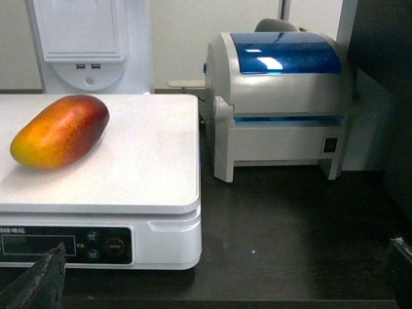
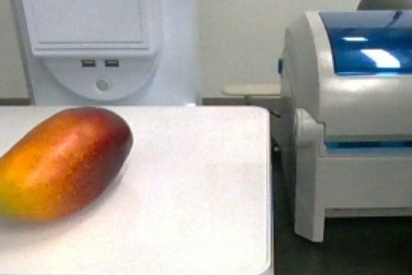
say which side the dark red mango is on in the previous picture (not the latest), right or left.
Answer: left
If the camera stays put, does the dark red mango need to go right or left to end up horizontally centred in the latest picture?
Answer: right
